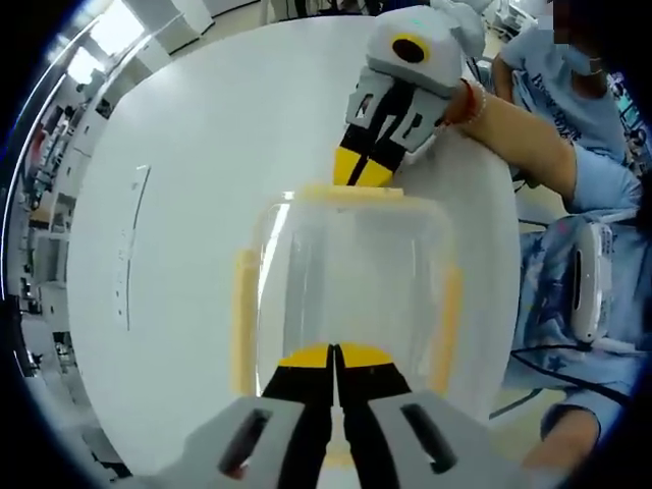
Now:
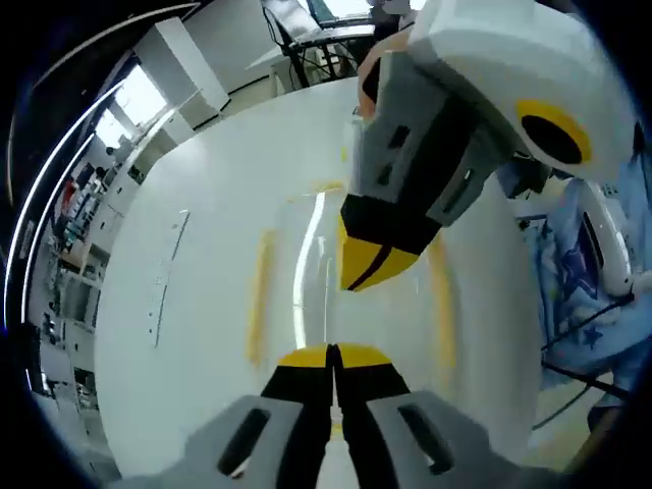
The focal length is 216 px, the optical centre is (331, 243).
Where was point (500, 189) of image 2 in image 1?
[516, 206]
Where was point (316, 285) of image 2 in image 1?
[302, 287]
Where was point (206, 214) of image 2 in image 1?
[169, 171]
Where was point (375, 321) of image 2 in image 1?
[365, 334]
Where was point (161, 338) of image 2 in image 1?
[133, 321]
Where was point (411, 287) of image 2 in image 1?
[407, 303]
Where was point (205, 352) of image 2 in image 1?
[182, 343]
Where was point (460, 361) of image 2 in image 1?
[438, 376]
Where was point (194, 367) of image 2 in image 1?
[172, 356]
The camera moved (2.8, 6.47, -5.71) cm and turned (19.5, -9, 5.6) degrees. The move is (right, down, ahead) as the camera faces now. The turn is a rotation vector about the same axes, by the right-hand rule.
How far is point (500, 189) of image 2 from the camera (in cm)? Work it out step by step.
Same point in image 1: (516, 206)
Lens distortion: too large to triangulate
Estimated depth ≈ 22.4 cm
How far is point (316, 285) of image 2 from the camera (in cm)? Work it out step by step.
Same point in image 1: (302, 287)
Lens distortion: small
Corrected for the turn = (302, 287) rotated by (-19.5, 9, -5.6) degrees = (344, 374)
Shift in y = 374 - 285 = 89 px
Pixels from centre = 374 - 243 = 131 px
Depth = (focal length * move down - pixels from centre * move ahead) / shift = (216 * 6.47 - 131 * (-5.71)) / 89 = (1397.52 - (-748.01)) / 89 = 2145.53 / 89 = 24.1 cm
